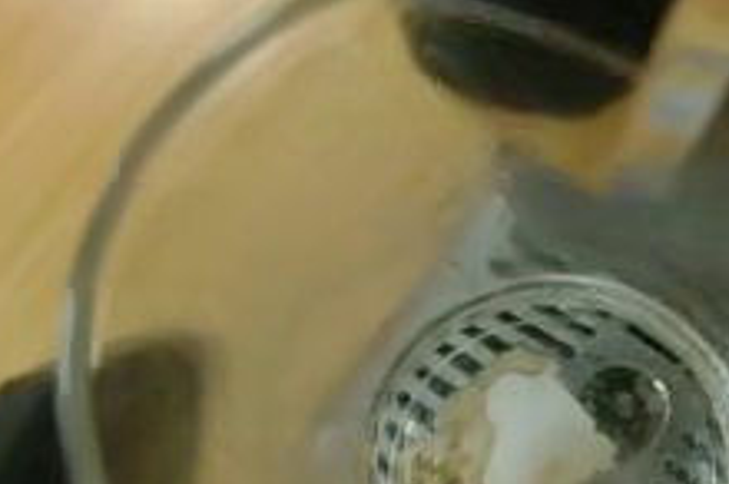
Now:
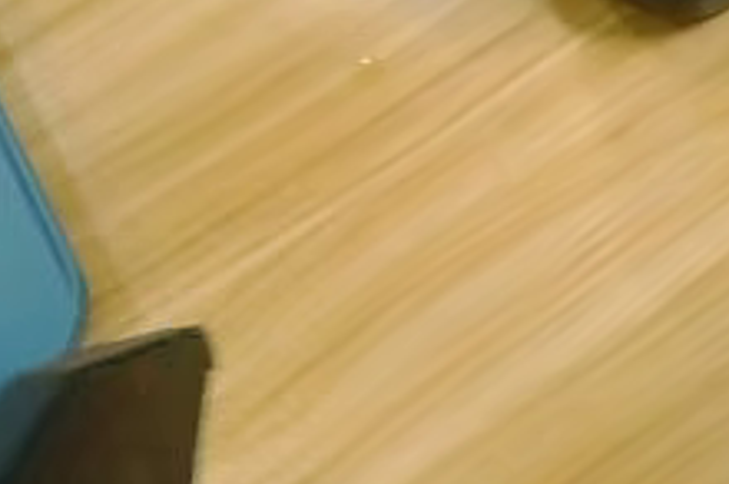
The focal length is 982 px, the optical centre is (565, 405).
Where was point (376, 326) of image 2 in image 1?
out of view
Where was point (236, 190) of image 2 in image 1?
out of view
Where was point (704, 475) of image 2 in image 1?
out of view
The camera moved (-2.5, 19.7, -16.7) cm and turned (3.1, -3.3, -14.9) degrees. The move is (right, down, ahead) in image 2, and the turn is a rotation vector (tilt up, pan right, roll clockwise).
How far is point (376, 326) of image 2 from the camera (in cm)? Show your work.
Match in image 1: out of view, so can't triangulate
Estimated depth ≈ 30.6 cm
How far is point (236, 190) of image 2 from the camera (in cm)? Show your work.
Match in image 1: out of view, so can't triangulate
Estimated depth ≈ 32.1 cm
